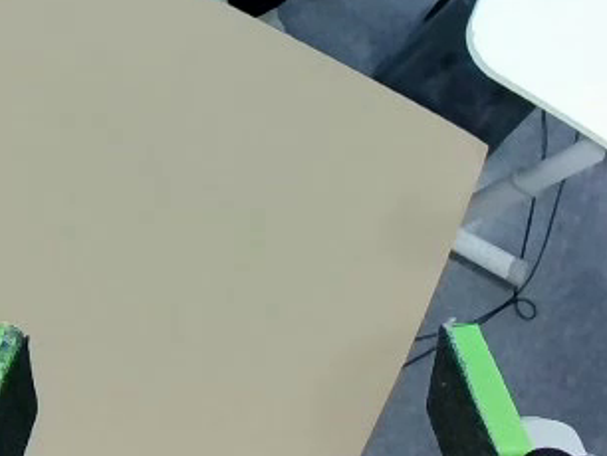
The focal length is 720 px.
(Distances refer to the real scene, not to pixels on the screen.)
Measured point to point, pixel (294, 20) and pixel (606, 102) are 107.9 cm apart.
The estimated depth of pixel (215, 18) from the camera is 71.4 cm.
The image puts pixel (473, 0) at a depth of 134.1 cm.
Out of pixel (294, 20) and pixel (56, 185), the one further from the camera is pixel (294, 20).
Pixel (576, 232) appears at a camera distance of 181.3 cm.
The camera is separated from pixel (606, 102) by 82.1 cm.
